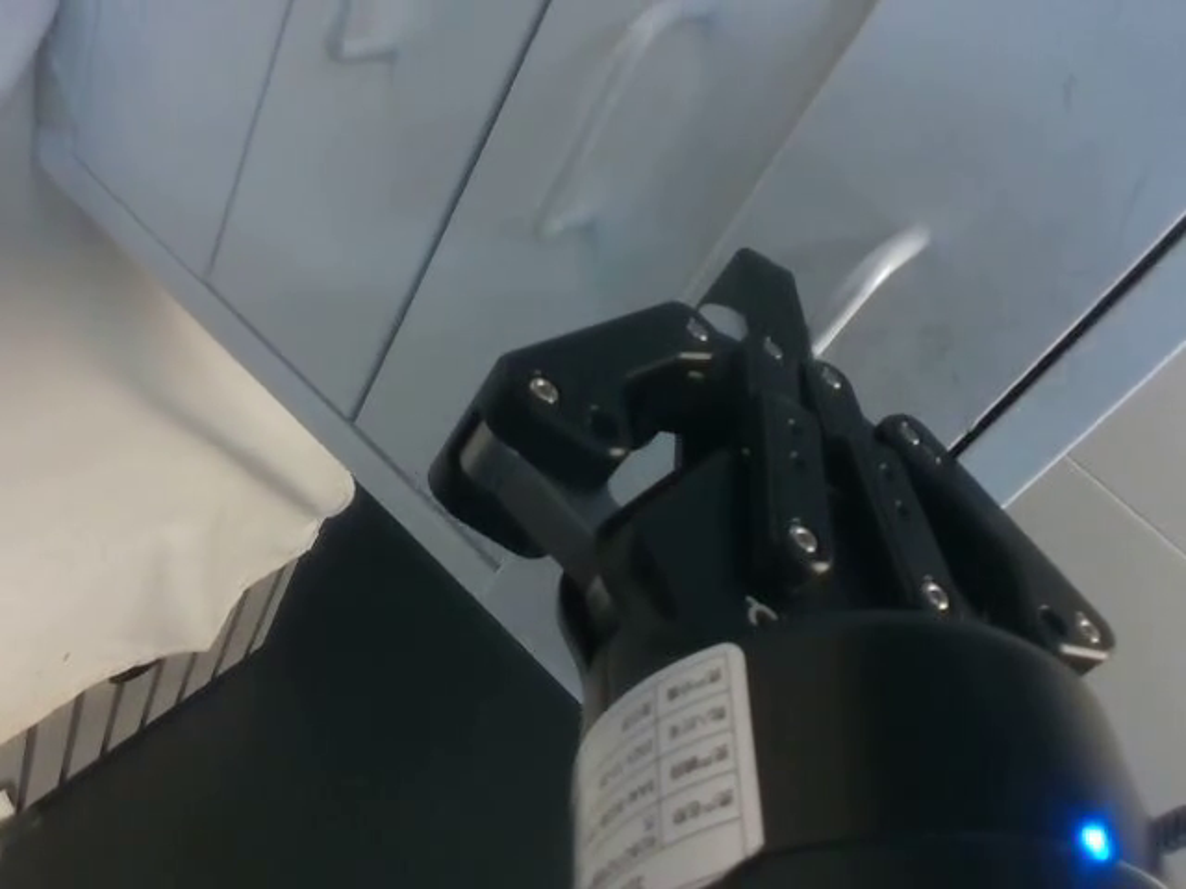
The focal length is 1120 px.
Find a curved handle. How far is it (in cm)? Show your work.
Pixel: (356, 45)
Edges: (330, 31), (397, 31)
Size in pixels = 397 - 330 = 67 px
Real size ≈ 1.9 cm
Depth = focal length · real size / size in pixels = 1120 · 1.9 / 67 = 31.8 cm
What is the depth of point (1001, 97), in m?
0.24
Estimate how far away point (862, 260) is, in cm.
26.2
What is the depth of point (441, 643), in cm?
111.4
